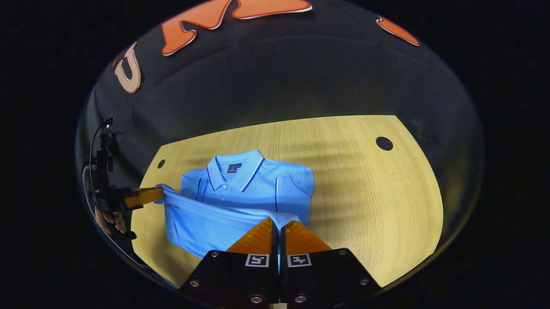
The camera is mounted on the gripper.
From the desk at pixel [369, 201] to the shirt at pixel [240, 189] it is 266 millimeters.
In the real scene, the spot at [307, 69] and the spot at [202, 131] are separated by 421 millimeters, point to point.
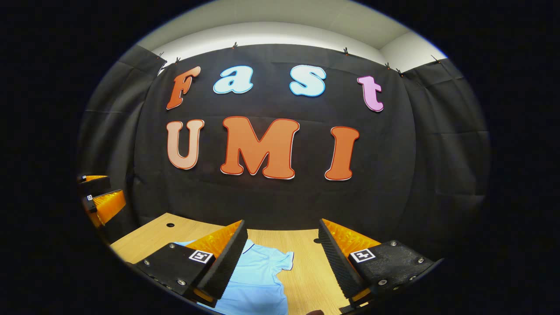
From the spot at [301, 103] to the spot at [179, 239] it is 949 millimeters.
In the real scene, the spot at [326, 171] and the spot at [278, 96] are separated by 473 millimeters, point to point.
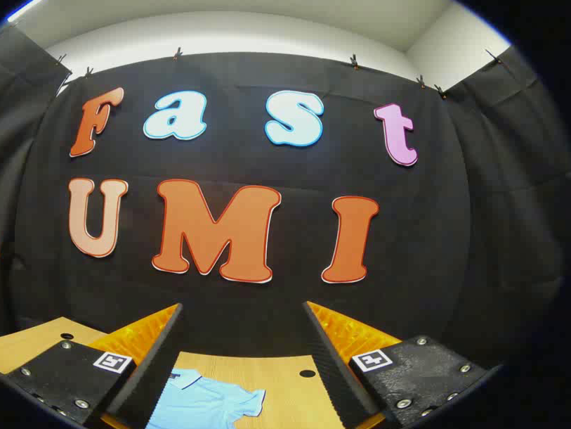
From the spot at [98, 214] to the spot at [284, 83] it is 840 millimeters.
In the real scene, the spot at [226, 320] and the spot at [74, 171] are separated by 772 millimeters, point to point.
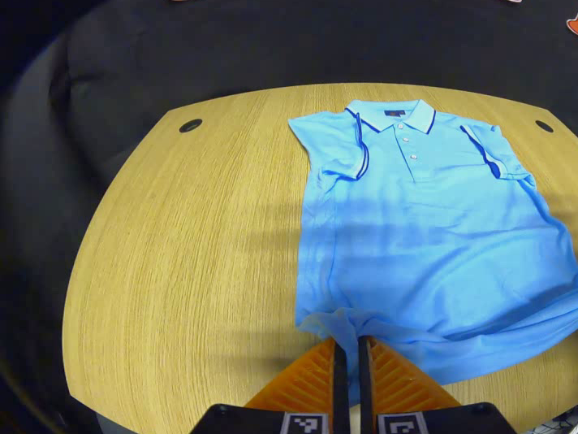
From the table at pixel [187, 252] to the shirt at pixel [423, 227] it is 276 millimeters.
In the real scene, the spot at [500, 242] and the spot at [174, 132] are separated by 647 millimeters, point to point.
